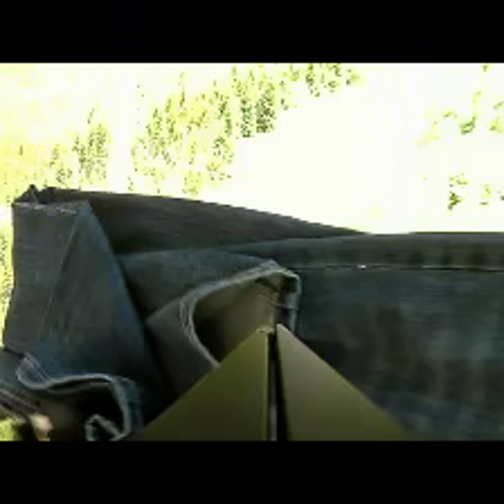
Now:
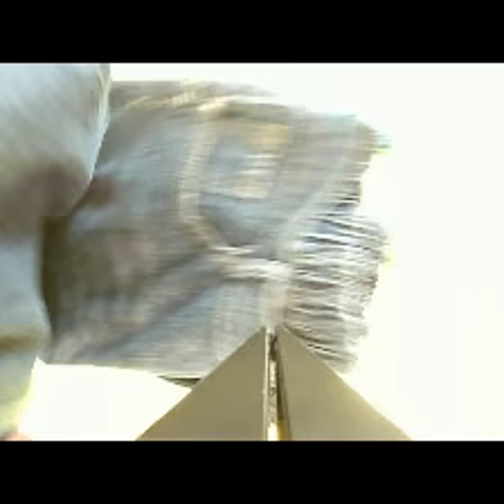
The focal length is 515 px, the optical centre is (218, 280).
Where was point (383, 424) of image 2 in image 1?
on the gripper
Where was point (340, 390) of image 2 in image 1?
on the gripper
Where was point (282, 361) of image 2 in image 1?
moved
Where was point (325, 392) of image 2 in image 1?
on the gripper
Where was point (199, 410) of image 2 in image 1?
on the gripper
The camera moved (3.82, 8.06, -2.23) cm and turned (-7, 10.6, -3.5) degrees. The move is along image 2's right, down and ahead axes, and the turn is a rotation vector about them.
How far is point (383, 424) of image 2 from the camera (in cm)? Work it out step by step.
Same point in image 1: it moves with the camera, so can't triangulate
Depth ≈ 10.3 cm
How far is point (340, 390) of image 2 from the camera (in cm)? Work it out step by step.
Same point in image 1: it moves with the camera, so can't triangulate
Depth ≈ 11.7 cm
